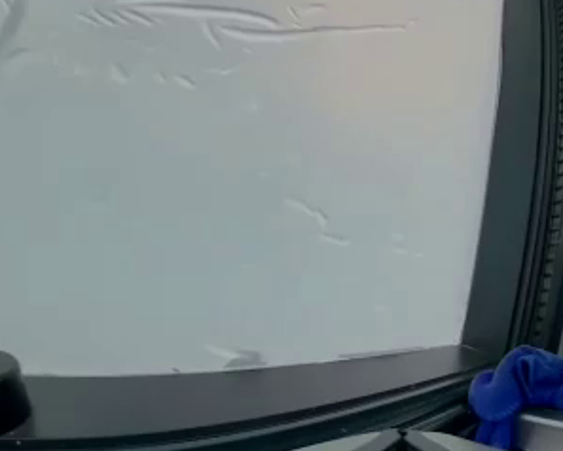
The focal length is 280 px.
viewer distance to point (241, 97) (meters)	0.170
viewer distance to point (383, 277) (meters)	0.206
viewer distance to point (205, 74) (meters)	0.162
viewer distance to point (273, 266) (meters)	0.174
